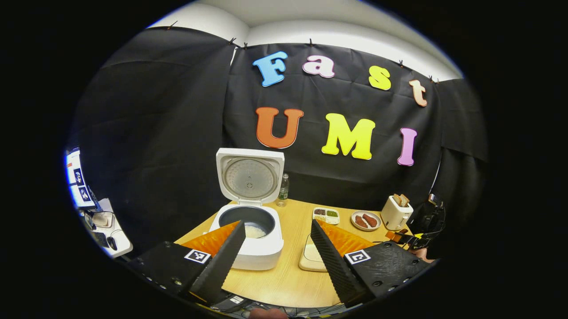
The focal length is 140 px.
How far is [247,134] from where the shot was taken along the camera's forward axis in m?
0.89

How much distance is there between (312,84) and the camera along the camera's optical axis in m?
0.76

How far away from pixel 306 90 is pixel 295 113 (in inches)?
7.34

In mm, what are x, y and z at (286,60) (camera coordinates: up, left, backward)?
(794, -33, -751)

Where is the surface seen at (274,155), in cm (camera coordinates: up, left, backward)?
(1.5, 2.2, -42.4)

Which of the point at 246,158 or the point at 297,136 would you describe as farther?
the point at 297,136

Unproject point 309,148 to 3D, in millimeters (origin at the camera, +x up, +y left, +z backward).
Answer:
(81, -161, -832)

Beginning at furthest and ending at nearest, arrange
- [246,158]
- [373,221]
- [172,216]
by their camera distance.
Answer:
[172,216]
[373,221]
[246,158]

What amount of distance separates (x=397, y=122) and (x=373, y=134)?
0.724 ft

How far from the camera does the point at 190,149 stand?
71.4cm

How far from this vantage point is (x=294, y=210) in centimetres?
71.3

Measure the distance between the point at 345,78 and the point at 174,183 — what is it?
1.28m

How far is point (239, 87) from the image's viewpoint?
2.723ft

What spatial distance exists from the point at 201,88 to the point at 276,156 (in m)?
0.72

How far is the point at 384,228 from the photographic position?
1.678ft

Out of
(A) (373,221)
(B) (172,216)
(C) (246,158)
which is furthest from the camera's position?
(B) (172,216)

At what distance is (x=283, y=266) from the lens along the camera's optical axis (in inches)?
13.30

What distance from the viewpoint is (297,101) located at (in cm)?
80.2

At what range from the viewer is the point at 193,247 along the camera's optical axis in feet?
0.24

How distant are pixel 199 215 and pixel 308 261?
82.0 cm

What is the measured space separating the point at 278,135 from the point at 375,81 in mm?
789
